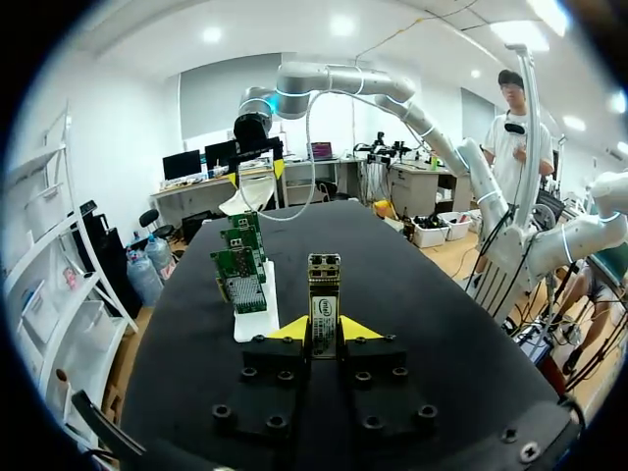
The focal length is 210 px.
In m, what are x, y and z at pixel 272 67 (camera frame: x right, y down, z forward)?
(-0.788, -2.660, 2.277)

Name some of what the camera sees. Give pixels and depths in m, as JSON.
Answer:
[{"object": "small metal optical module", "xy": [322, 303], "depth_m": 0.099}, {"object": "boards", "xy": [239, 266], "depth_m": 0.274}]

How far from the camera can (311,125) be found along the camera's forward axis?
111.07 inches

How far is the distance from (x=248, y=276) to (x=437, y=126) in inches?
32.17

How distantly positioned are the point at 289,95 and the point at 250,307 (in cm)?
51.3

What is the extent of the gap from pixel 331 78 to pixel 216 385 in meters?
0.701

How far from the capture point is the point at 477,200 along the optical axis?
632 mm

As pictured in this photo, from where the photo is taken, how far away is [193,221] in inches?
95.00

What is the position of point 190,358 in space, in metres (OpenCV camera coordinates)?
(-0.218, 0.195, 0.246)

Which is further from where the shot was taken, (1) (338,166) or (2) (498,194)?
(1) (338,166)

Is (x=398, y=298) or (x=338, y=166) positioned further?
(x=338, y=166)

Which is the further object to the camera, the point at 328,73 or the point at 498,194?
the point at 498,194

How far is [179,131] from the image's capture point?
97.23 inches

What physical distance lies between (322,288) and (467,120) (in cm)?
514.2

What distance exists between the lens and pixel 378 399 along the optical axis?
0.053 metres

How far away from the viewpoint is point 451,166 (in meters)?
0.697

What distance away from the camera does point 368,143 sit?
9.982 feet

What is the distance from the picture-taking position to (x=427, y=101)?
287.2 centimetres
